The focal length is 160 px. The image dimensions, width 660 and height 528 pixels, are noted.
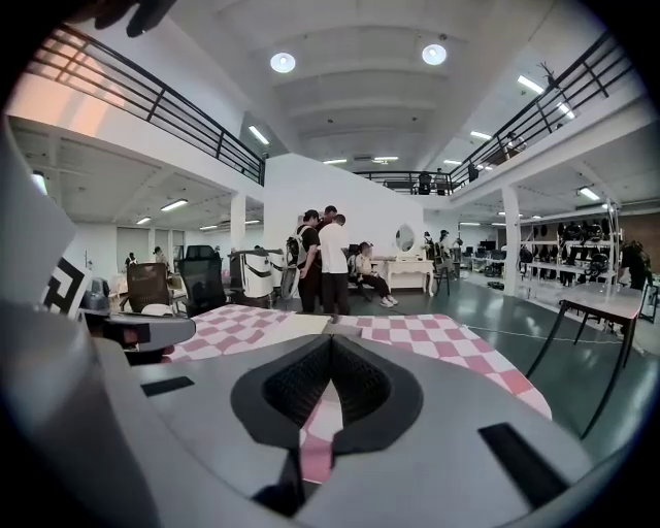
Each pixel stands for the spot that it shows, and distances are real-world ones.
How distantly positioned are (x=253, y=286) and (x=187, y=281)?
1.29 m

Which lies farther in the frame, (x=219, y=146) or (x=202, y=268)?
(x=219, y=146)

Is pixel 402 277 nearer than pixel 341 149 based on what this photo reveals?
Yes

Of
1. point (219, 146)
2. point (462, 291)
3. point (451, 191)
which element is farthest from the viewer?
point (451, 191)

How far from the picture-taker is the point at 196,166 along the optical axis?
77.96 inches

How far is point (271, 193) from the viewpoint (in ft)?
12.64

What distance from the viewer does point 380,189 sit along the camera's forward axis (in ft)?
10.80

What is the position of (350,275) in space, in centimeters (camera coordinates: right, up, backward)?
(39.5, -35.4, -318.9)

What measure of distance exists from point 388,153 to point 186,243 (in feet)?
34.20

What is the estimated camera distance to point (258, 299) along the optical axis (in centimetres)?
257.6

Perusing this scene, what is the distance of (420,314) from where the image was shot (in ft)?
7.07

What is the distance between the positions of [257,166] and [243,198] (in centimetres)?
156.6

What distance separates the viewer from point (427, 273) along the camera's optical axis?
2994 mm

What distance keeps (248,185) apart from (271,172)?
2.870 ft

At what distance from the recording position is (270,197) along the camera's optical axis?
3.87 metres

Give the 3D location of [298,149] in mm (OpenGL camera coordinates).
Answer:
(-1458, 4936, -6093)

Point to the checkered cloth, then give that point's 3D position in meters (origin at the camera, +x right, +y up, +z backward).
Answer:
[442, 339], at (0.369, -0.268, -0.415)

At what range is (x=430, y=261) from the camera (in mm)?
2879
